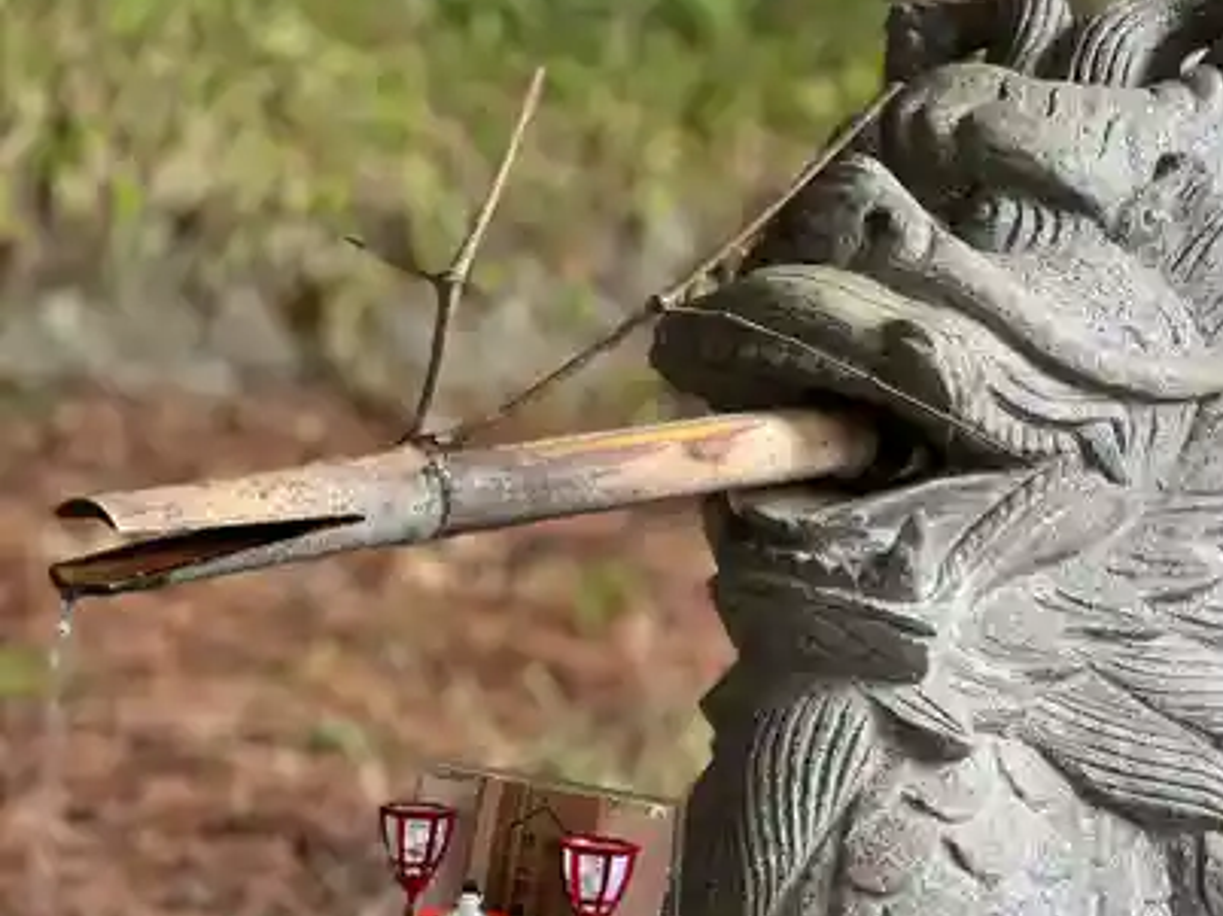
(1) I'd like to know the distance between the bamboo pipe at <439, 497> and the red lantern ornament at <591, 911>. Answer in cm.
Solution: approx. 26.3 cm
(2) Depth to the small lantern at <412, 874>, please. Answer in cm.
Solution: approx. 193.1 cm
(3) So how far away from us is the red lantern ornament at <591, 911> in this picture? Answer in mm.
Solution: approx. 1856 mm
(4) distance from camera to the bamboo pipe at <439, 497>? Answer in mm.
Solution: approx. 1693 mm
